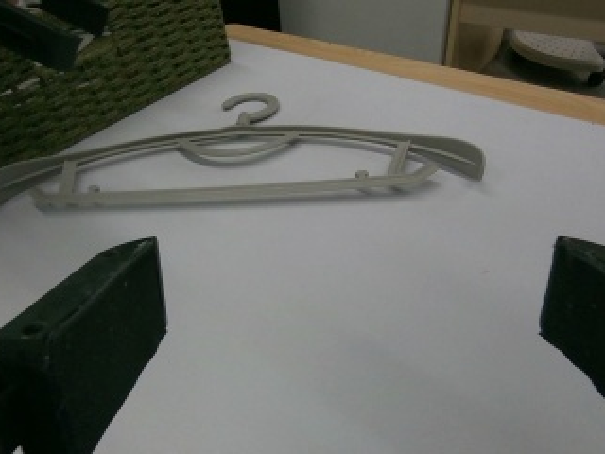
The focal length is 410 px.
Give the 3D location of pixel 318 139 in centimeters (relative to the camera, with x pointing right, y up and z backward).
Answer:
(1.6, 8.4, -39.2)

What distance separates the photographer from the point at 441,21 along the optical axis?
4.477 ft

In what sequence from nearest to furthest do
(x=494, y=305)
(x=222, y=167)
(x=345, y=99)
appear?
1. (x=494, y=305)
2. (x=222, y=167)
3. (x=345, y=99)

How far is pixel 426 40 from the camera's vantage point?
142.8 cm

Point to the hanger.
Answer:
(237,165)

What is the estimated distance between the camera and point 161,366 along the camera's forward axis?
23.8 centimetres

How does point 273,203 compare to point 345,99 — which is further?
point 345,99

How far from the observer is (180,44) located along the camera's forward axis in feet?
1.59

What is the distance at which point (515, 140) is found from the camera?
360 mm

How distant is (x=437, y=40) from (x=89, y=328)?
1.58m

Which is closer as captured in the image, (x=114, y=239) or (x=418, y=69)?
(x=114, y=239)

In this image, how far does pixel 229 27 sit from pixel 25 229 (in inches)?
19.29

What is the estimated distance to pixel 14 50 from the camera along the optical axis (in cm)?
23.5

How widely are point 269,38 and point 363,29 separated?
1056mm

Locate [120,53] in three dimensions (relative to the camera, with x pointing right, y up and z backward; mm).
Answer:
(-193, 183, -437)

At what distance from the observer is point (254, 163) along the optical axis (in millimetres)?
376

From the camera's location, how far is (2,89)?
0.37 m

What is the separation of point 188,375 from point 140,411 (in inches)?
1.14
